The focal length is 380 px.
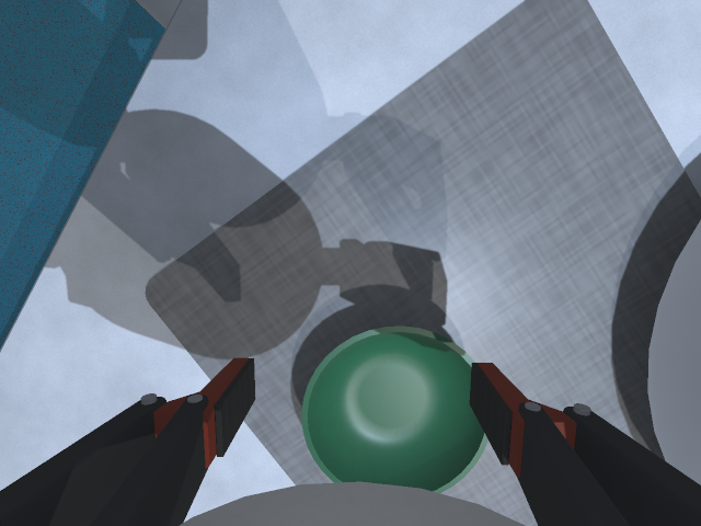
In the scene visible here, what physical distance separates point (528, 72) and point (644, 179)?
84 millimetres

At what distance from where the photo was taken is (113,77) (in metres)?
0.766

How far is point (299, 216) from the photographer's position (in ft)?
0.675

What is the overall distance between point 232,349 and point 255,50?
160 mm

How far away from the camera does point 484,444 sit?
196 mm

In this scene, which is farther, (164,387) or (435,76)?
(164,387)

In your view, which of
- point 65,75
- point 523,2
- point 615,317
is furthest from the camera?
point 65,75

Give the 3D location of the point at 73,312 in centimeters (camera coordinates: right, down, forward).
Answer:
(-15.6, 2.8, 21.5)

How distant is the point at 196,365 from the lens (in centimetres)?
21.9

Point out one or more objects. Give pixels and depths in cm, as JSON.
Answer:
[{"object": "bowl", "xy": [393, 411], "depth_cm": 21.8}]

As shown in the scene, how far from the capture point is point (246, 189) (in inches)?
8.06

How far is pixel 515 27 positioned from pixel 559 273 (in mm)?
129

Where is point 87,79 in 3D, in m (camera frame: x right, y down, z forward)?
(-0.530, -0.369, 0.766)

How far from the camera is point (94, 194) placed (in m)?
0.205

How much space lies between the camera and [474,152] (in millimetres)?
201

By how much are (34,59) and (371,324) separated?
3.126ft

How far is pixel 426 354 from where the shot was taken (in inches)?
8.24
